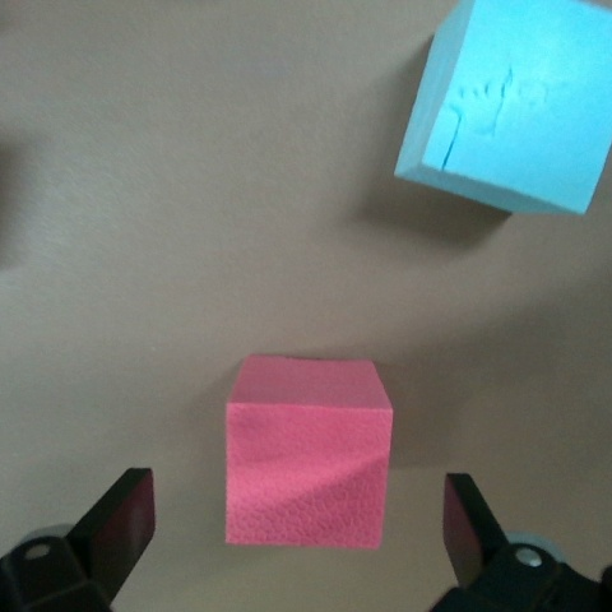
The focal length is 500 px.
At what distance from the camera does the red block appear? Answer: 0.182 m
What's the minimum gripper opening that fits around the red block? Answer: 0.060 m
